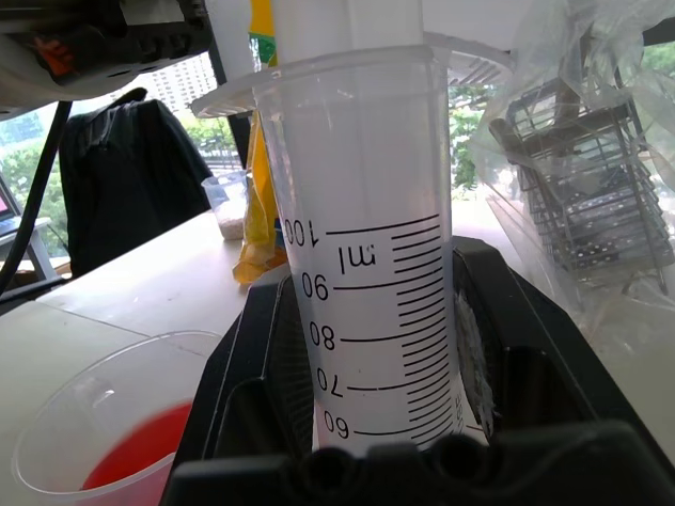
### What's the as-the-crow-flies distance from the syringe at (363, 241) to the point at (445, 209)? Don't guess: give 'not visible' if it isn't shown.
Straight line: 18 mm.

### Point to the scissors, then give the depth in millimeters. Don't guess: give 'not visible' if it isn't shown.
not visible

